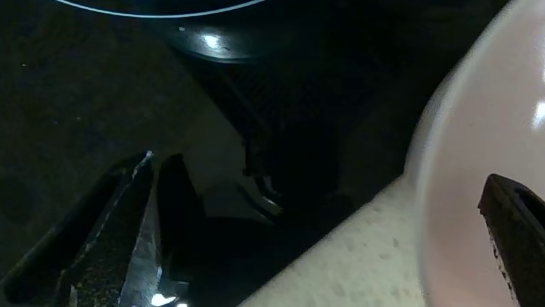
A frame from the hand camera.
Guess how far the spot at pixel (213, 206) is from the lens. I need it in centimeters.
I'd estimate 14.2cm.
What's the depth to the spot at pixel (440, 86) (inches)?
Around 5.4in.
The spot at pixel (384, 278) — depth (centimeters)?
The depth is 14.3cm.
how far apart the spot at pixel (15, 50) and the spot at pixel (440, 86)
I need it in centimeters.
approx 12.9cm
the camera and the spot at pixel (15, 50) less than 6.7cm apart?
No
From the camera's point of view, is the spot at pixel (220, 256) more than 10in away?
No
